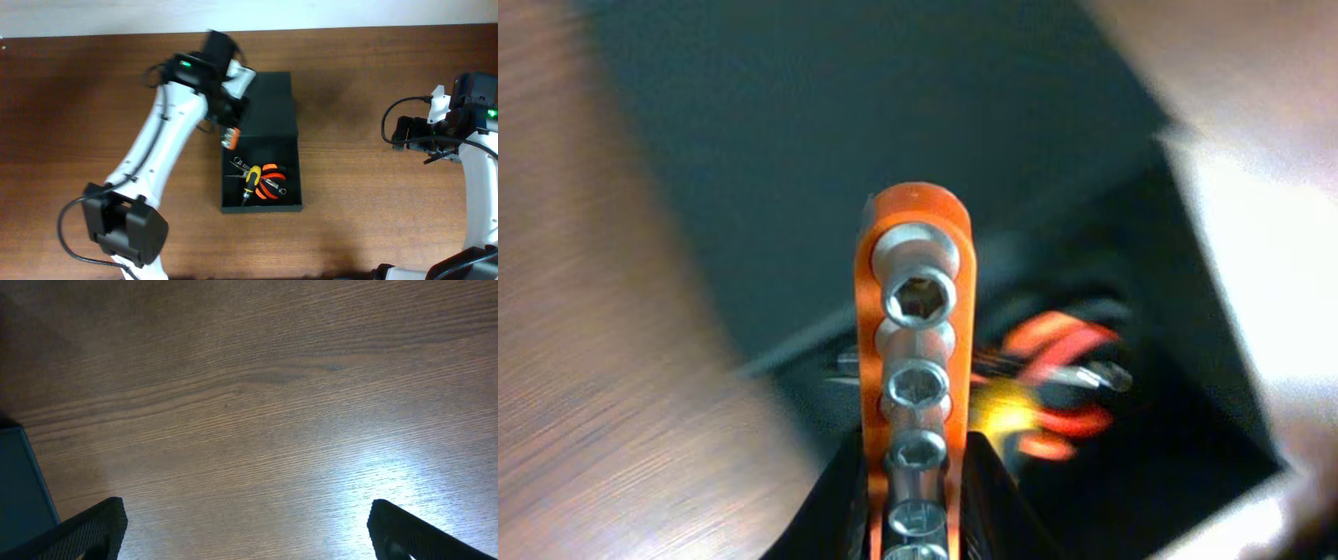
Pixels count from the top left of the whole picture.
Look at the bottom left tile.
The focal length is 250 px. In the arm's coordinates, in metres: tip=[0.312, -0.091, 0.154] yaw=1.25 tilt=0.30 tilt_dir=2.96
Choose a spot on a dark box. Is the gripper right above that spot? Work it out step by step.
Dark box: at (23, 482)
Going straight down, the gripper lands at: (254, 432)
Offset right in the picture ≈ -0.234 m
Offset up in the picture ≈ -0.053 m
Picture right, in the arm's axes = (cos(yaw), sin(yaw)) = (cos(1.25), sin(1.25)) = (0.315, 0.949)
Picture up, in the arm's axes = (-sin(yaw), cos(yaw)) = (-0.949, 0.315)
Move = offset right × picture right + offset up × picture up = -0.234 × (0.315, 0.949) + (-0.053) × (-0.949, 0.315) = (-0.023, -0.239) m
Goal = tip + move = (0.312, -0.091) + (-0.023, -0.239) = (0.289, -0.330) m
Length of the move = √((-0.023)² + (-0.239)²) = 0.240 m
Lined up (within 0.02 m)? 0.240 ≥ 0.02, so no
